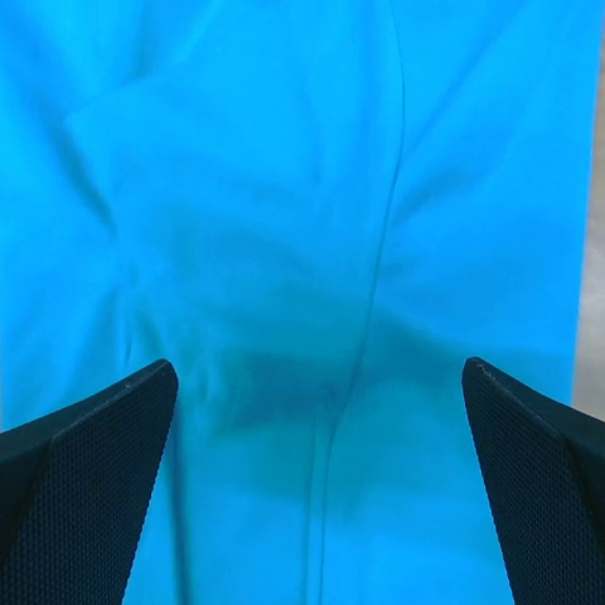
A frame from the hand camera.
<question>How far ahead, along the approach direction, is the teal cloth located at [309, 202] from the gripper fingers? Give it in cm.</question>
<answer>7cm</answer>
